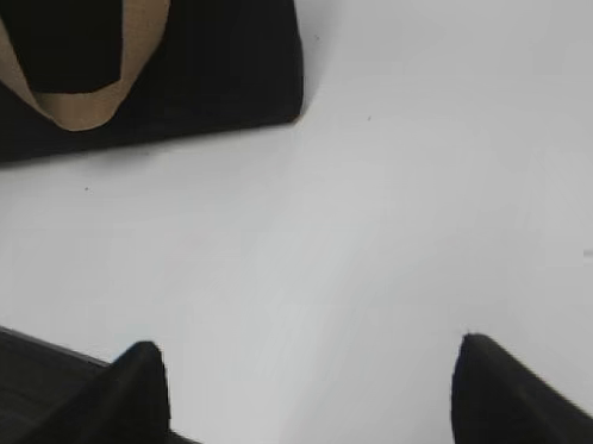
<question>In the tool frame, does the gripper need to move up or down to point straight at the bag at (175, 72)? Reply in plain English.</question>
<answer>Shift up.</answer>
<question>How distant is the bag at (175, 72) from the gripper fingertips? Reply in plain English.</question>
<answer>Roughly 0.266 meters.</answer>
